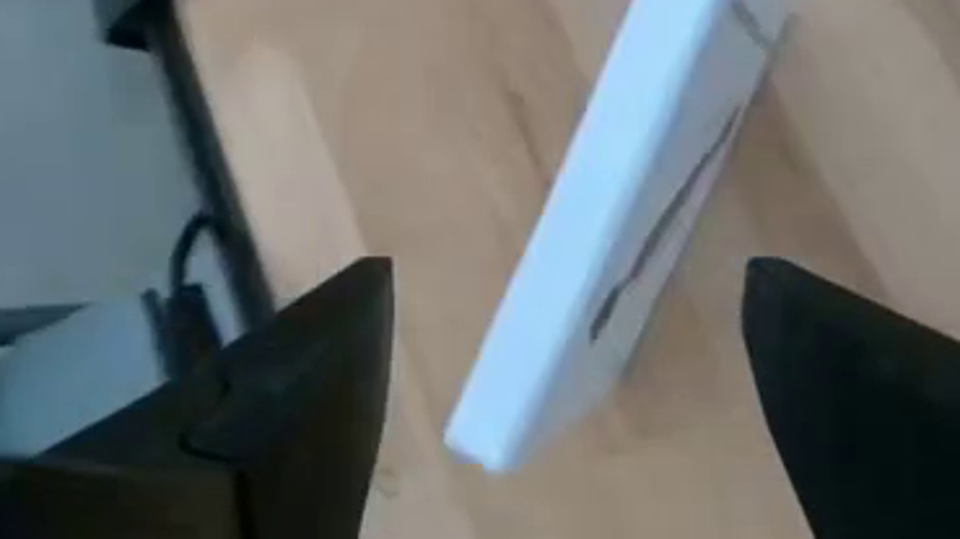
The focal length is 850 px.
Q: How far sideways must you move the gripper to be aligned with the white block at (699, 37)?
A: right: 1.1 in
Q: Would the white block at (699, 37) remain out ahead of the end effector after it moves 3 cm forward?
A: yes
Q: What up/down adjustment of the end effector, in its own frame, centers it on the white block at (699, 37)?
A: up: 0.8 in
